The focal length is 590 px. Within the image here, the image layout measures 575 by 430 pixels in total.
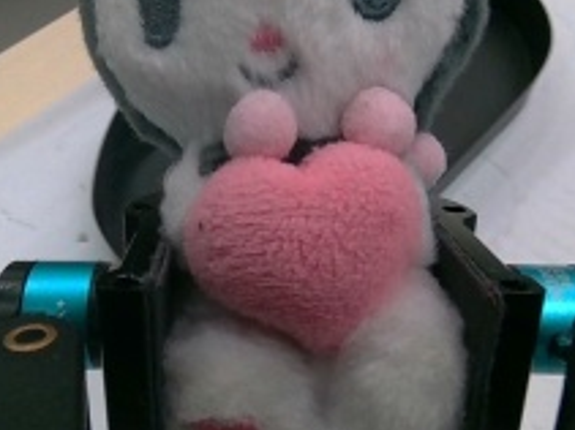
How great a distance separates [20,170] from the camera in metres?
0.33

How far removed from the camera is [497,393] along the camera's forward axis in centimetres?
7.8

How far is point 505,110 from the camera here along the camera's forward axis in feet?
1.06

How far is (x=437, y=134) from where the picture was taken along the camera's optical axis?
347 mm

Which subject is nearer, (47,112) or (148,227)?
(148,227)

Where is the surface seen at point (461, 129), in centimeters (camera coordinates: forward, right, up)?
(34.8, 9.9, 4.9)

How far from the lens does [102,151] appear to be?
29.6 cm

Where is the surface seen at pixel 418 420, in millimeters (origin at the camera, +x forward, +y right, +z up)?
(76, 16, -26)

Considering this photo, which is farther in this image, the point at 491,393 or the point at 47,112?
the point at 47,112

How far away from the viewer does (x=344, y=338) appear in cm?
7.8

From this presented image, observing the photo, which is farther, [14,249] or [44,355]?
[14,249]

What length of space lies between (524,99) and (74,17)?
310 mm

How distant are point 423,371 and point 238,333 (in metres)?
0.02

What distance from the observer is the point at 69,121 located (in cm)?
34.7

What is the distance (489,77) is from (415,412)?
1.081 feet

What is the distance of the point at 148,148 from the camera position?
0.33 m

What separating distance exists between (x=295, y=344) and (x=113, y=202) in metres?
0.24

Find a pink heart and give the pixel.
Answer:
[303, 243]
